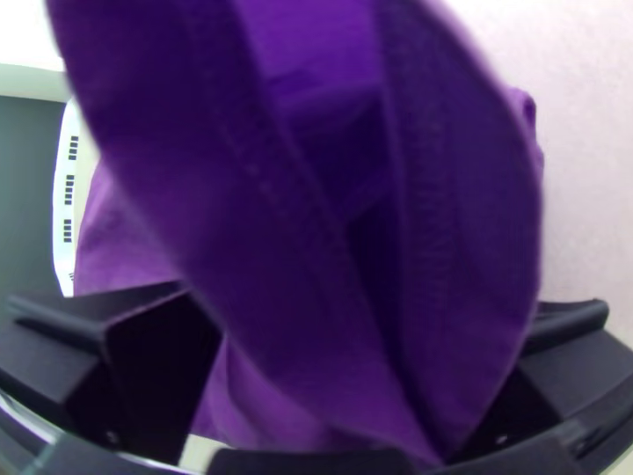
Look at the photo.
In terms of depth, which comes first from the camera: point column 61, row 212 or point column 93, row 160? Tell me briefly.
=> Point column 93, row 160, I think.
depth of point column 63, row 253
Roughly is fine. Tell me briefly.
=> About 74 cm from the camera.
Compute the depth of point column 61, row 275 in camera coordinates. Roughly is fine. Tell me briefly.
=> 68 cm from the camera.
